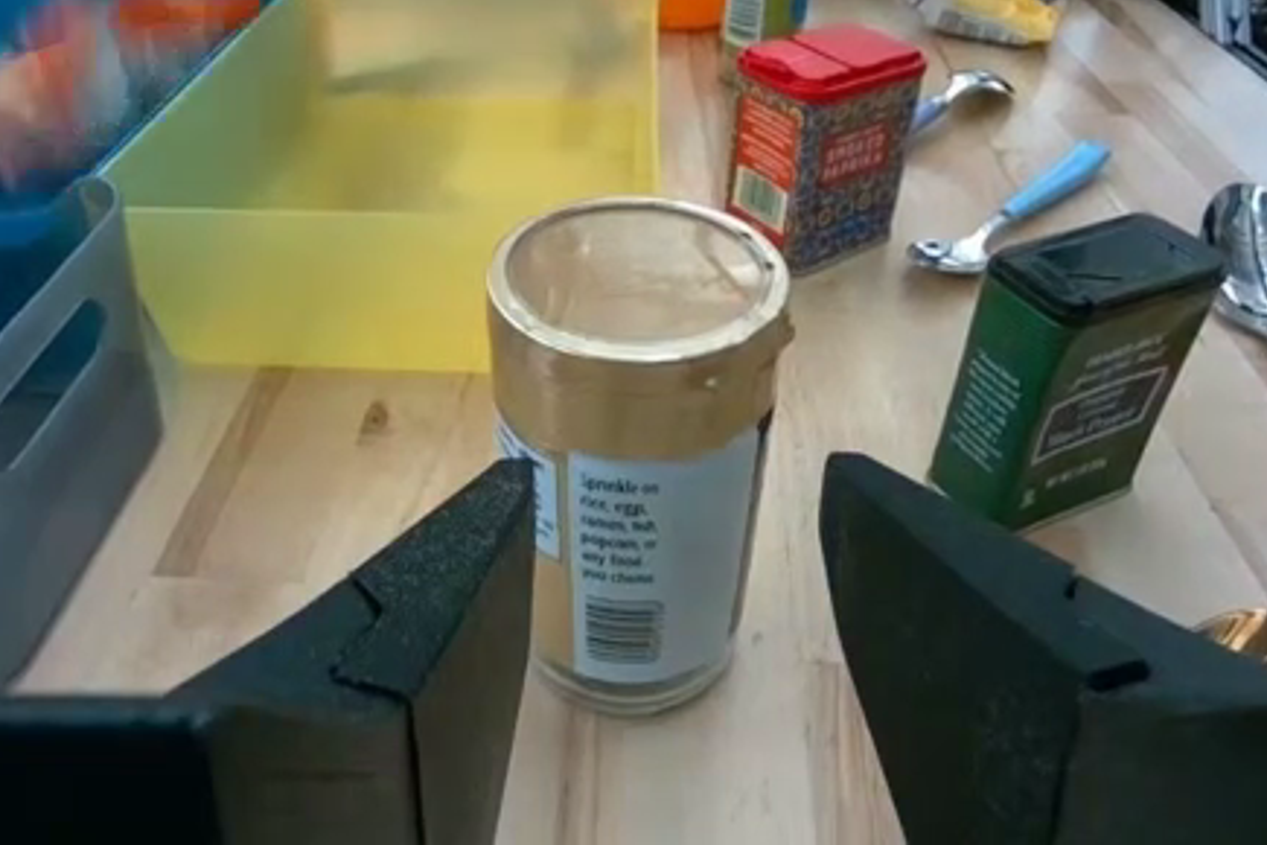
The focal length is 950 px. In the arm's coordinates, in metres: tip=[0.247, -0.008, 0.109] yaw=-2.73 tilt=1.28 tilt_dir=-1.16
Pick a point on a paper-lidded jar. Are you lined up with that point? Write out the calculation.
Paper-lidded jar: pixel (633, 453)
Spot straight below the gripper: below the image
Gap right in the image ~ -0.003 m
Gap up in the image ~ 0.050 m
Image right, in the arm's axes = (cos(yaw), sin(yaw)) = (cos(-2.73), sin(-2.73)) = (-0.916, -0.400)
Image up, in the arm's axes = (-sin(yaw), cos(yaw)) = (0.400, -0.916)
Move = gap right * image right + gap up * image up = -0.003 * (-0.916, -0.400) + 0.050 * (0.400, -0.916) = (0.023, -0.045) m
Target = tip + move = (0.247, -0.008) + (0.023, -0.045) = (0.270, -0.053) m
Distance to move = sqrt(0.023**2 + (-0.045)**2) = 0.051 m
Lined up (within 0.02 m)? 0.051 >= 0.02, so no
